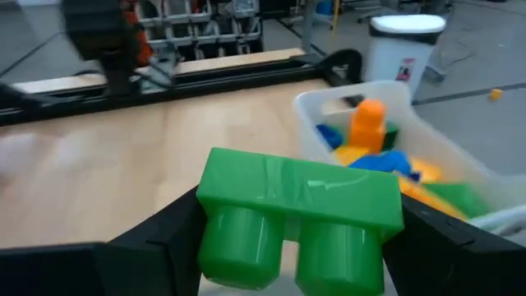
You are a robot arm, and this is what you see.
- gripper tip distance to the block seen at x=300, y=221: 1.1 in.
